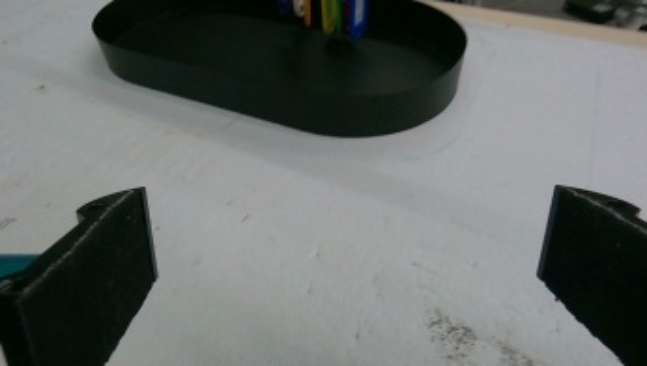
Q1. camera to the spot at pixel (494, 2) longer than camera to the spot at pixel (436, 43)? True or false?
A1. True

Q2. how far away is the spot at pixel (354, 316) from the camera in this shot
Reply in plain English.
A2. Seen from the camera, the spot at pixel (354, 316) lies at a depth of 16.7 centimeters.

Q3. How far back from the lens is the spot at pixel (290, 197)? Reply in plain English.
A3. Measured from the camera, the spot at pixel (290, 197) is 21.6 centimeters away.

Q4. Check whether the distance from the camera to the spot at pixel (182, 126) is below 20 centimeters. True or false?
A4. False

